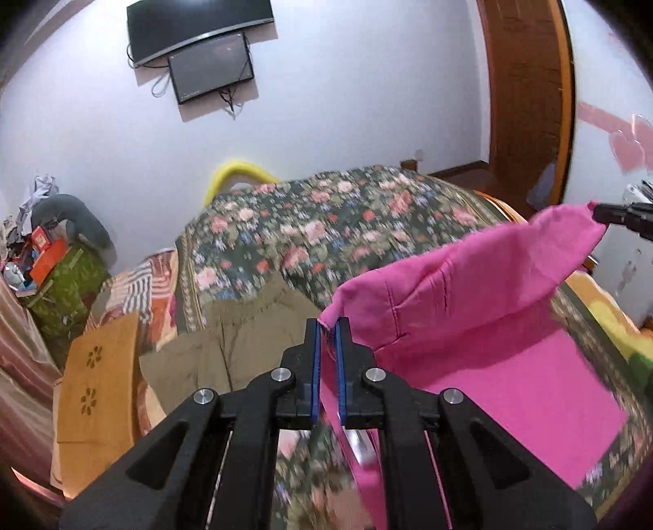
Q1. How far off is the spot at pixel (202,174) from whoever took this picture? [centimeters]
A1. 118.5 cm

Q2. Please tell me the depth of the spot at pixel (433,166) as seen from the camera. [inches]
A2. 72.0 in

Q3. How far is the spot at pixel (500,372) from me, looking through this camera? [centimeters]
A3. 16.0 cm

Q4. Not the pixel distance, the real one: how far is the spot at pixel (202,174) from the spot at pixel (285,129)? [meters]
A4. 0.526 m

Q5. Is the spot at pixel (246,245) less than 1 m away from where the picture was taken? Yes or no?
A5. yes

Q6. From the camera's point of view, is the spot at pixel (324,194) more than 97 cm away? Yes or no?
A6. no

